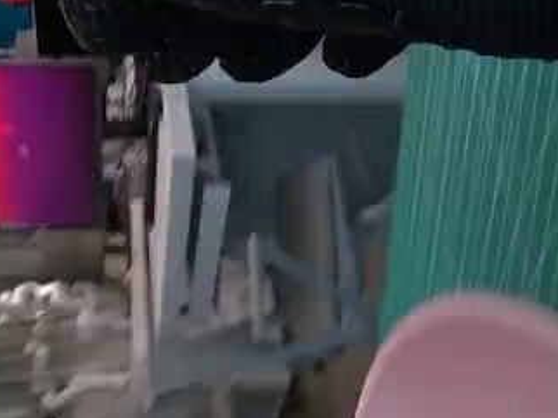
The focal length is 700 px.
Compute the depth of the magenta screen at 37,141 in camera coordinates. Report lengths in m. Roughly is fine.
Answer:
1.8 meters or so.
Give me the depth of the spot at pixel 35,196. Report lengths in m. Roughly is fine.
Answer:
I'd estimate 1.9 meters.
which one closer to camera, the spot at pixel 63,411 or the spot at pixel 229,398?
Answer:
That would be the spot at pixel 229,398.
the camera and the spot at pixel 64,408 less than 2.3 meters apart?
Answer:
nope
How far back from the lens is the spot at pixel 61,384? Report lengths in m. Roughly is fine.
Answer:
Estimated at 4.2 meters.
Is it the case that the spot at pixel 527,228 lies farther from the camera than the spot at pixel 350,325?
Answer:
nope
